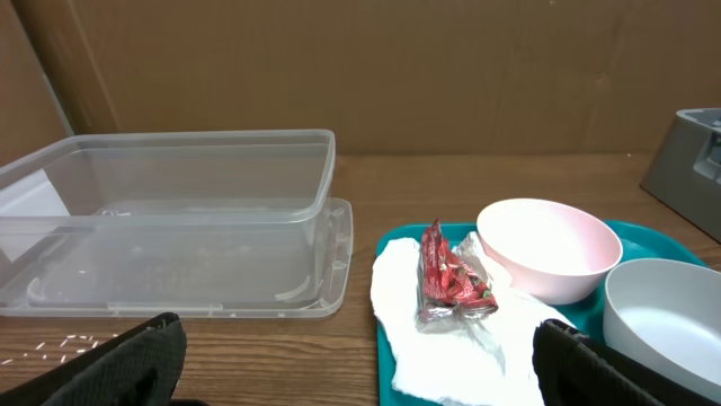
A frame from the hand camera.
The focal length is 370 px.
Lining up with the white napkin located at 452,372 — what's the left/right and up/down move for the gripper in inches? Reply in plain English. Depth aside, aligning with the white napkin located at 452,372 needs a move of 2.5 inches to the right and 5.5 inches down.
How far should the end effector advance along its axis to be level with the white napkin located at 452,372 in inches? Reply in plain English. Projected onto the approach axis, the distance from the fingertips to the white napkin located at 452,372 comes to 4.0 inches.
Teleop check — nudging the hand 16 inches forward, would it still be short of the red snack wrapper located at 454,293? (Y/N) N
